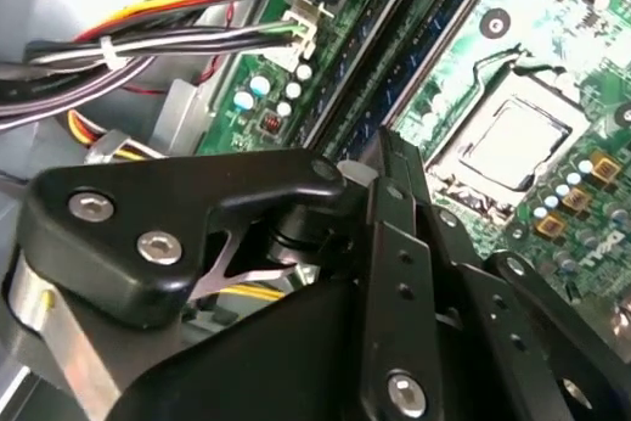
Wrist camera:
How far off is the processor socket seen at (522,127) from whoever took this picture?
205 millimeters
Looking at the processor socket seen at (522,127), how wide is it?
56 millimeters
